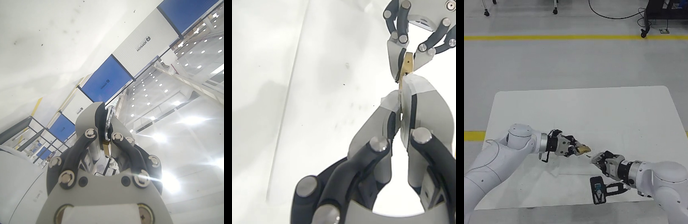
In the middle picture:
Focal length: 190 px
[request] Under 200 mm from the camera, the spot at pixel (300,159)? Return a boolean.
[reply] False
[request] I'm trying to figure out how much farther back the spot at pixel (452,86) is than the brass lock near (407,65). Any idea?
[reply] 306 mm.
[request] So how far away from us is the spot at pixel (308,154) in this picture?
[reply] 303 mm.
[request] Which has more distance from the camera: the spot at pixel (376,174) or the spot at pixel (273,32)?
[reply] The spot at pixel (273,32).
[request] camera distance: the spot at pixel (296,99) less than the spot at pixel (410,44)? Return a boolean.
[reply] True
